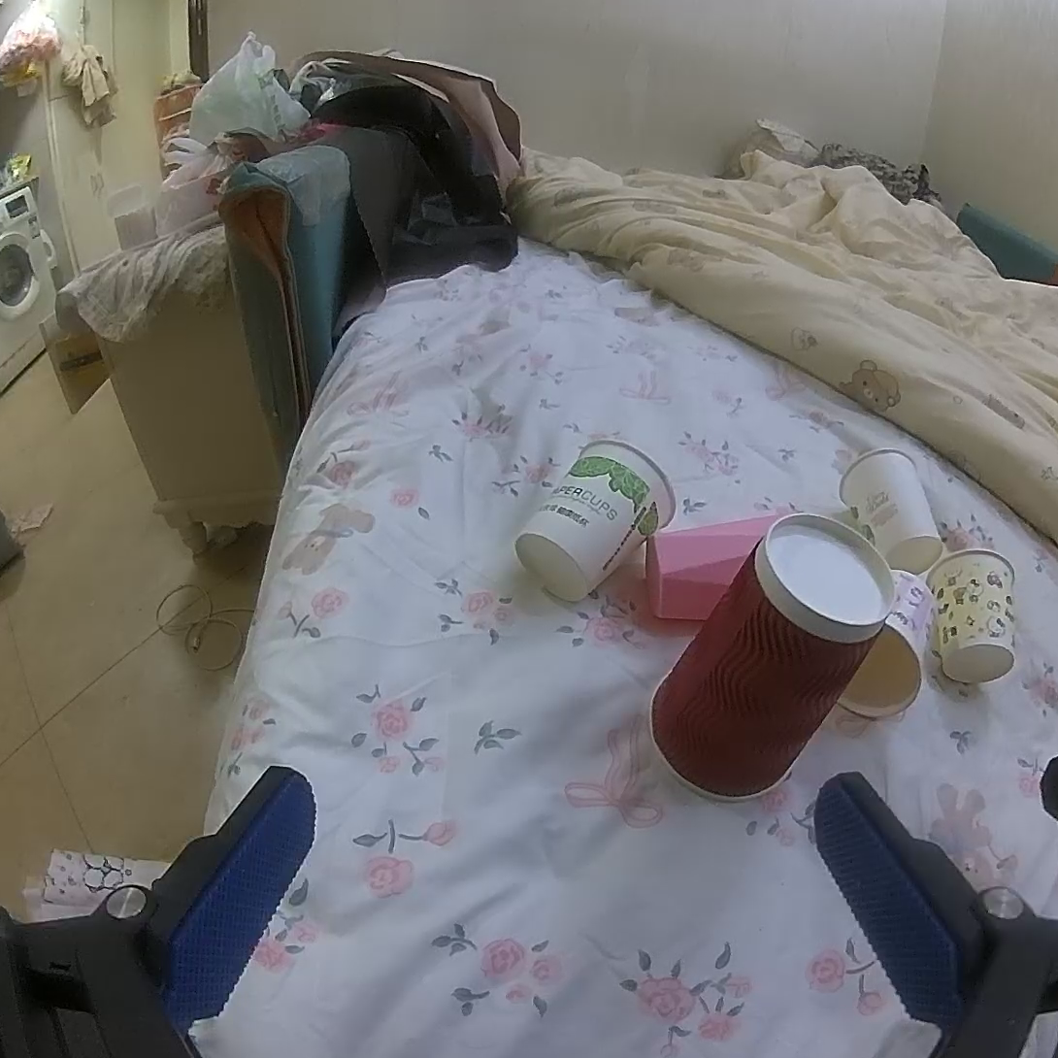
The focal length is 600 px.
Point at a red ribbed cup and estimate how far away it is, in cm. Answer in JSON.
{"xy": [764, 666], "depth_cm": 22.4}
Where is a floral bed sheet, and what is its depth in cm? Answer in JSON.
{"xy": [521, 914], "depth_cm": 22.8}
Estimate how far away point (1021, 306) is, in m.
0.678
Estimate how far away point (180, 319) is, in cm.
58.8
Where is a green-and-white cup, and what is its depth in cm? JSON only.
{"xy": [599, 531], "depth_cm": 32.7}
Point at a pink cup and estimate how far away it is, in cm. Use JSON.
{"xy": [705, 563], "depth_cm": 32.3}
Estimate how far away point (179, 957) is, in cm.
5.8
